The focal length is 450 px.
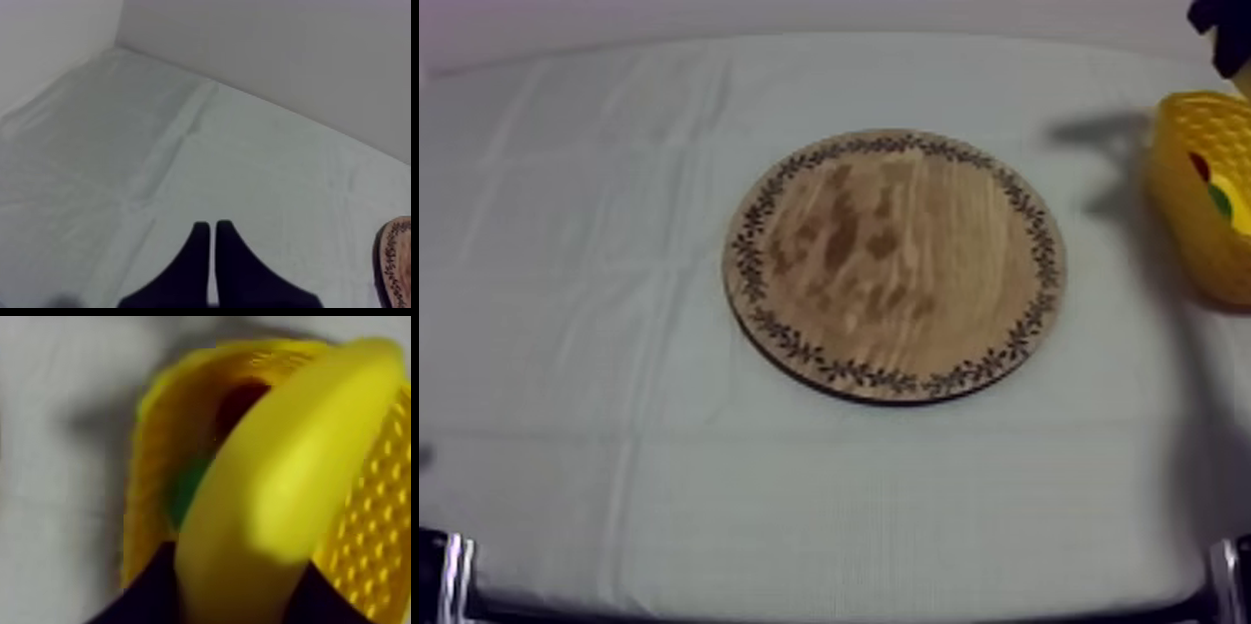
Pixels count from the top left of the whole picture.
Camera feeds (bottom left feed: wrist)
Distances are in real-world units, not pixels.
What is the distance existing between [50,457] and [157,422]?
127mm

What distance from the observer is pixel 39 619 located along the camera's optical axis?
33.5 centimetres

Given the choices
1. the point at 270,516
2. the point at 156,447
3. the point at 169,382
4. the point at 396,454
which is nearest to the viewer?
the point at 270,516

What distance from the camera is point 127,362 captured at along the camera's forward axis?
0.990 feet

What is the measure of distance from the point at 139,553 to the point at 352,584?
169 millimetres

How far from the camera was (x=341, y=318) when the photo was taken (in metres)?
0.31

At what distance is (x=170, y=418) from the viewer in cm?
23.4

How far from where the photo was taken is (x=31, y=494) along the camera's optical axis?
0.31m

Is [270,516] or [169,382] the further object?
[169,382]

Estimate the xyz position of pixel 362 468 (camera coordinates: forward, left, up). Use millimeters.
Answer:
(311, -114, 0)

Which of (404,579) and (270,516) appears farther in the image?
(404,579)

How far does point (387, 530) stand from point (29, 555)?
0.26 m

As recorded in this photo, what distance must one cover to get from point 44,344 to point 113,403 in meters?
0.07

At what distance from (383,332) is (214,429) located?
0.15m

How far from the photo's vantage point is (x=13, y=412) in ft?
0.99

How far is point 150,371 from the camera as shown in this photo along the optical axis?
30.4 centimetres

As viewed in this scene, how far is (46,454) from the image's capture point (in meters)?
0.31

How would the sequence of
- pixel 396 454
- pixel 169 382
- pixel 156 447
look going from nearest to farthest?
pixel 169 382, pixel 156 447, pixel 396 454

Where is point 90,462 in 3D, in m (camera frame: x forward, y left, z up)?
(0.314, 0.082, 0.005)

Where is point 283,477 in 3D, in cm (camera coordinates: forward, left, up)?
(8.6, -1.5, -0.2)

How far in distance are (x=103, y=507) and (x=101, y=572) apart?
5.2 cm

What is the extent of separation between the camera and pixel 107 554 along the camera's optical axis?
0.33 meters

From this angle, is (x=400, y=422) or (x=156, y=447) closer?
(x=156, y=447)
